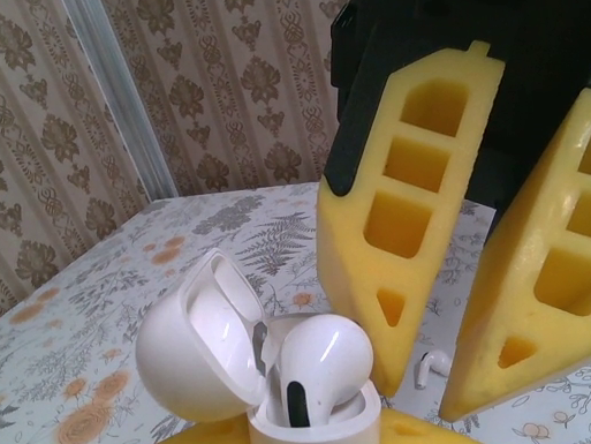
To have a horizontal scan of the image reach the lid before the white earbud near (327,350), should it begin at the right or left edge?
Options: right | left
Answer: left
If a cover slid in from the right edge of the image, would the lid be hidden after or before the white earbud near (327,350)?
Options: after | before
Answer: after
